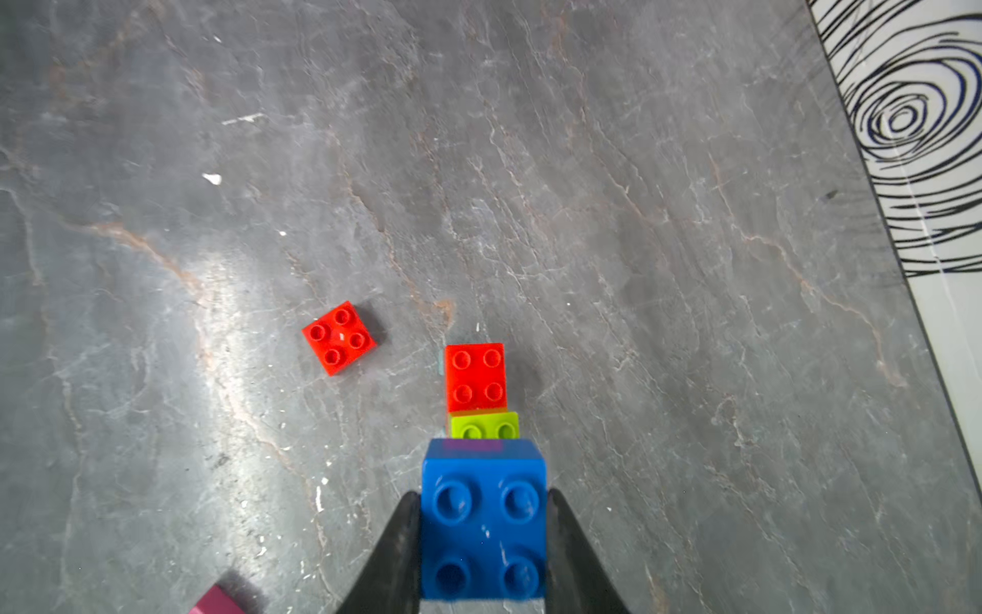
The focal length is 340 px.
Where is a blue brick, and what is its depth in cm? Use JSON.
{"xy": [482, 531], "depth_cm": 8.2}
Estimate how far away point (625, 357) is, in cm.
26.1
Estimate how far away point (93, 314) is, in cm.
20.4
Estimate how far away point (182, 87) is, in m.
0.23
